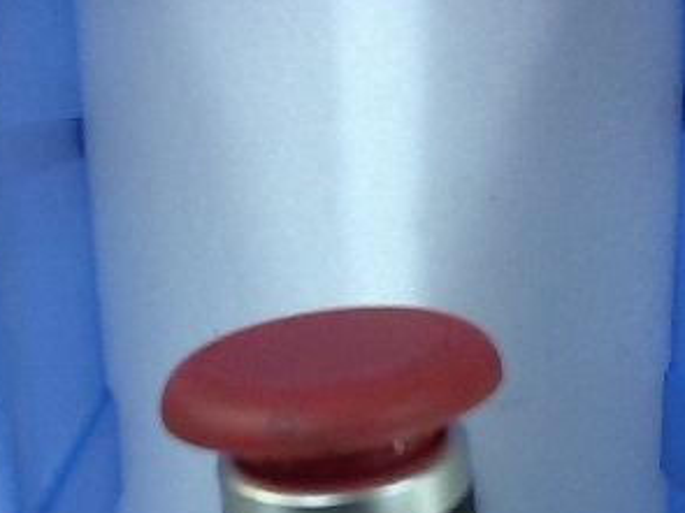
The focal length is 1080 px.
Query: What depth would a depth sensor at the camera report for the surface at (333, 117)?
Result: 33 cm
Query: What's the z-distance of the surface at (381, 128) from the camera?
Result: 33 cm
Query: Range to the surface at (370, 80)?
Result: 33 cm
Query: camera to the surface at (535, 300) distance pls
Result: 34 cm
